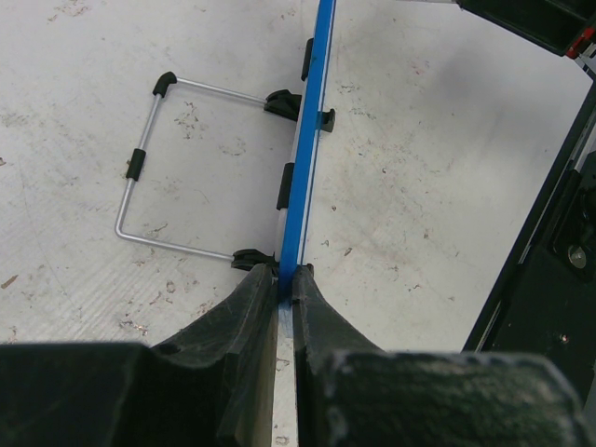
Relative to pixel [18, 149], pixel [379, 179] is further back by 10.6 cm.
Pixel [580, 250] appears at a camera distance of 48.8 cm.
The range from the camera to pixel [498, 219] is 46.5 cm.
